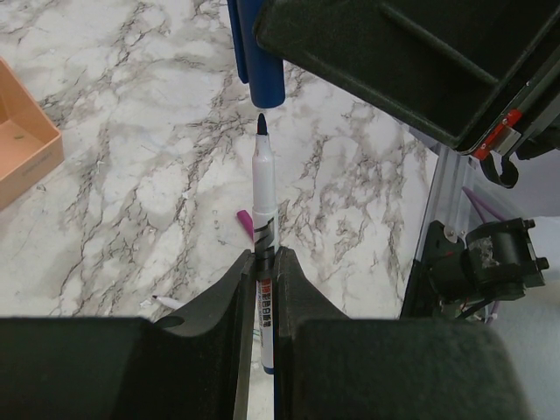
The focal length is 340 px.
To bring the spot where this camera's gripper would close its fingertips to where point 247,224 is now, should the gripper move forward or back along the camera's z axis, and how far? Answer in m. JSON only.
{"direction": "forward", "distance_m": 0.243}

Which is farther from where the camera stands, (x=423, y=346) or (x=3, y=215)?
(x=3, y=215)

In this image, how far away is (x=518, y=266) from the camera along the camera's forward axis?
371 mm

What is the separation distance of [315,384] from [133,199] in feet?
1.172

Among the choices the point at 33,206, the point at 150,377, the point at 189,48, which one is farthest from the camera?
the point at 189,48

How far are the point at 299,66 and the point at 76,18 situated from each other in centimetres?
44.0

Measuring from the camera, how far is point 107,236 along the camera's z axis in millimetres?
325

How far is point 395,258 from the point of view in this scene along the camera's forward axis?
0.487 meters

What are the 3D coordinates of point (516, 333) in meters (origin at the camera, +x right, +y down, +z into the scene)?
(0.367, 0.188, 0.534)

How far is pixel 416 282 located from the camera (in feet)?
1.578

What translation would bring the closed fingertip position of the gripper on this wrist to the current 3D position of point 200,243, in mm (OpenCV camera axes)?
(-80, 12, 216)

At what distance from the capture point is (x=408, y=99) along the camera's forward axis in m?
0.116

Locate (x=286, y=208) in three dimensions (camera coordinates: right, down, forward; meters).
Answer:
(0.004, -0.007, 0.434)

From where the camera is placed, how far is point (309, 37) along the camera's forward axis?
9.3cm

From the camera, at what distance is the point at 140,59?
423 millimetres

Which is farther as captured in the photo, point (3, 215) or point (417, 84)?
point (3, 215)

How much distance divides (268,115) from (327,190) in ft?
0.444

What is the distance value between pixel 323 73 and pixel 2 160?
0.338 m

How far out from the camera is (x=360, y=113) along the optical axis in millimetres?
587

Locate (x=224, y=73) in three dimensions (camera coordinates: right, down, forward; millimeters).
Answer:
(-82, -198, 478)

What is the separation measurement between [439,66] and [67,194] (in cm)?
33.3

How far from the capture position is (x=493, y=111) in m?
0.114

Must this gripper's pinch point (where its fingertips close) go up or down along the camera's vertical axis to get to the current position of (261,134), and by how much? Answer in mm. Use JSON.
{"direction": "up", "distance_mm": 47}

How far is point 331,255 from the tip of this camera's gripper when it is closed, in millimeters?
298

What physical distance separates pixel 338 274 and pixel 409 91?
33.7cm

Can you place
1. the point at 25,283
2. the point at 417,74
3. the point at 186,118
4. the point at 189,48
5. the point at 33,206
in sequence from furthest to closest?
the point at 189,48 → the point at 186,118 → the point at 33,206 → the point at 25,283 → the point at 417,74

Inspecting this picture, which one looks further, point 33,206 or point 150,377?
point 33,206
